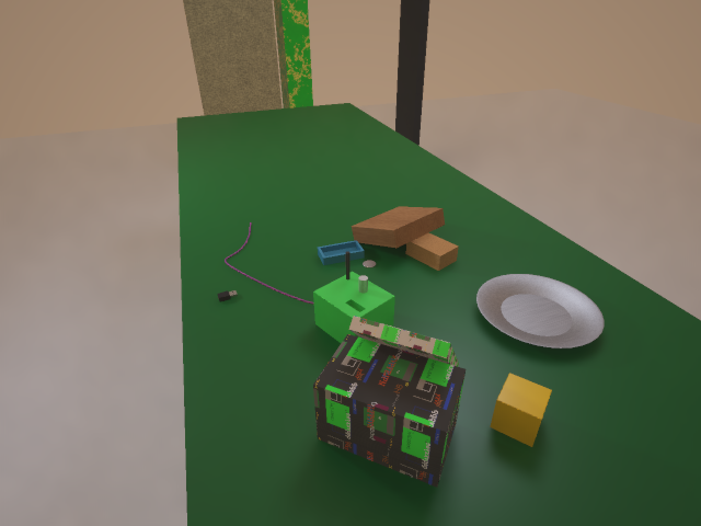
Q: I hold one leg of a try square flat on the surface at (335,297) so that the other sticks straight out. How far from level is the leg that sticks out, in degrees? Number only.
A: 89
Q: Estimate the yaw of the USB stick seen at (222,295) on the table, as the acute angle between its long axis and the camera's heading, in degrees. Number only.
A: 65
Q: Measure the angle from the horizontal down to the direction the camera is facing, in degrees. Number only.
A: 32
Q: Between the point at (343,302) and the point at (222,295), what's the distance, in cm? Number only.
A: 22.7
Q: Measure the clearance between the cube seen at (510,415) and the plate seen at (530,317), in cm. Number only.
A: 9.9
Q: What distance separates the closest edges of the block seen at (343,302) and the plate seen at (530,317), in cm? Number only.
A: 13.4
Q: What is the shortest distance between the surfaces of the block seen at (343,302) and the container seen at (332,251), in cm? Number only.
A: 12.5
